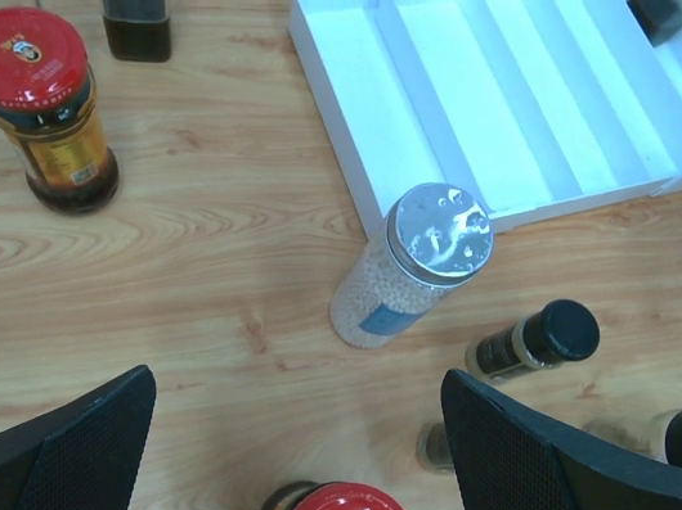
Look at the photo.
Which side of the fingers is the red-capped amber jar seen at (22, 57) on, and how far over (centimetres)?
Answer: 15.1 cm to the left
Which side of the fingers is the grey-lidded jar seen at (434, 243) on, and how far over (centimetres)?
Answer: 7.0 cm to the right
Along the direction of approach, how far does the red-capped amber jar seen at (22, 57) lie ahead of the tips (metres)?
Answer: 0.198 m
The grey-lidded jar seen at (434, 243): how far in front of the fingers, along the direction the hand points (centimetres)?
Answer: 11.7 cm
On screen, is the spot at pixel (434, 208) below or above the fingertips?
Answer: above
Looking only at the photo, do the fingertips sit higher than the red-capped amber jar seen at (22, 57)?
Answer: no
